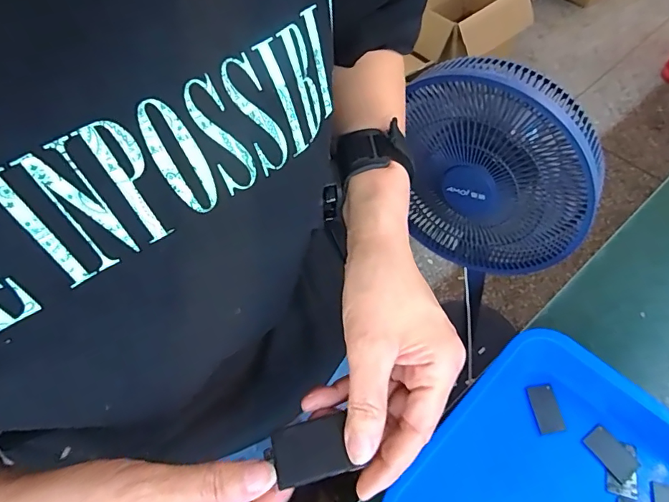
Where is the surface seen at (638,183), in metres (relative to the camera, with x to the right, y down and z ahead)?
(0.963, -0.212, 1.373)

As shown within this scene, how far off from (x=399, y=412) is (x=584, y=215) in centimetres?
38.9

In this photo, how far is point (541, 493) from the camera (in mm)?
451

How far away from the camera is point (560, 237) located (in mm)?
567

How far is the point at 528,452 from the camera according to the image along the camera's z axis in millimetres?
471

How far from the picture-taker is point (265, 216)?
0.263 metres

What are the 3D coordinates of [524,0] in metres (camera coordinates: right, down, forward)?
(0.631, -0.832, 1.441)

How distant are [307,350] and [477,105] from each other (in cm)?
34.1

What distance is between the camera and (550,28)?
5.857 feet

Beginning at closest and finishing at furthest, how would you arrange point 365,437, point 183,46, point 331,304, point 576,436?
point 183,46
point 365,437
point 331,304
point 576,436

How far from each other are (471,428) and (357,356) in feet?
0.984

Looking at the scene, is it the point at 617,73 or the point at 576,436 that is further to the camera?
the point at 617,73

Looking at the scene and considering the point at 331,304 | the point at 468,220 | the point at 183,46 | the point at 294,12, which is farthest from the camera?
the point at 468,220

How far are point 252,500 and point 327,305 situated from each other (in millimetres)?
163

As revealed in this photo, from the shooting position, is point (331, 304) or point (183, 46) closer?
point (183, 46)

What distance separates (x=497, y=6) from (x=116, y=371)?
1649mm

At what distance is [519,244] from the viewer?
61.2 centimetres

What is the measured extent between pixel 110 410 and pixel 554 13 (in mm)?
2152

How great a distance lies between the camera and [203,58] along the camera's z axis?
203 millimetres

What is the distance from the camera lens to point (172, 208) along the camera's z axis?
0.229 metres

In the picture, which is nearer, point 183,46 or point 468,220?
point 183,46

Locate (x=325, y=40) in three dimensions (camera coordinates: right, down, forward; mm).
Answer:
(-4, -114, 246)

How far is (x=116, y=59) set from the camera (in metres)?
0.183
